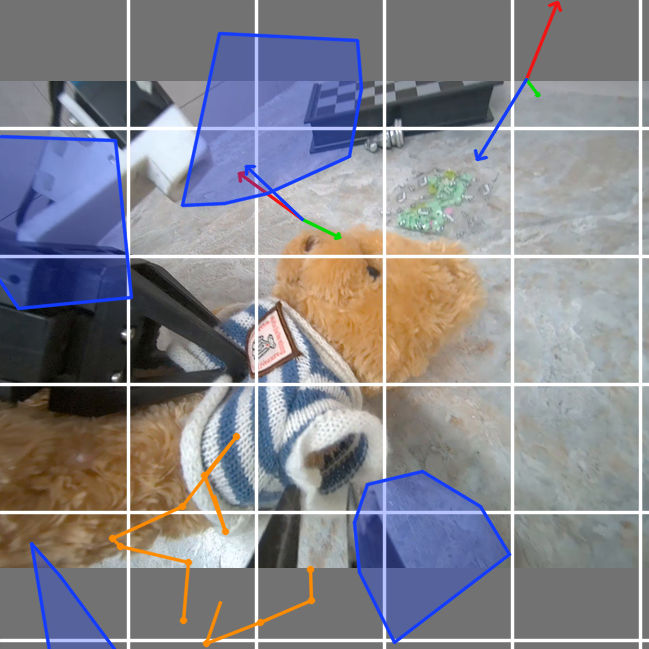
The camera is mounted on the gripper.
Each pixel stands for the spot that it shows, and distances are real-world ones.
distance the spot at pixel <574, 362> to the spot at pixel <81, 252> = 30.0 cm
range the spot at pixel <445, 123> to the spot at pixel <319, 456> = 44.0 cm
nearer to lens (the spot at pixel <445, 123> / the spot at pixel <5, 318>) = the spot at pixel <5, 318>
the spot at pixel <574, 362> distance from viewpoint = 19.6 cm
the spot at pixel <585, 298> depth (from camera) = 22.2 cm
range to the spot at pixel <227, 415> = 11.8 cm
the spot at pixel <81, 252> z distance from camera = 12.3 cm
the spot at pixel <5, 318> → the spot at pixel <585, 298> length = 34.4 cm
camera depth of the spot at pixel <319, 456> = 11.6 cm
